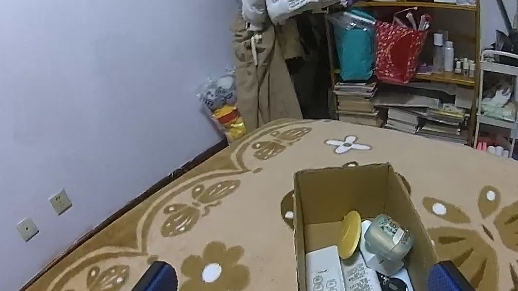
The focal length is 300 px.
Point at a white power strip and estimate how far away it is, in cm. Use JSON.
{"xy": [325, 281], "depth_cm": 36.1}
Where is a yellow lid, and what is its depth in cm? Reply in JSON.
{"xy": [352, 234], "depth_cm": 36.6}
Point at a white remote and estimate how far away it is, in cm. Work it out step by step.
Position in the image: (361, 287)
Edge pixels: (345, 290), (379, 279)
Size in pixels = sqrt((379 - 345)**2 + (290 - 279)**2) = 36 px
Real size ~ 4.1 cm
Depth = focal length * real size / size in pixels = 300 * 4.1 / 36 = 34.2 cm
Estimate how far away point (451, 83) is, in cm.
116.9
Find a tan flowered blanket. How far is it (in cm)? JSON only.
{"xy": [230, 200], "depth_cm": 57.2}
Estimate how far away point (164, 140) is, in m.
1.335
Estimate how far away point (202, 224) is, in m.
0.520
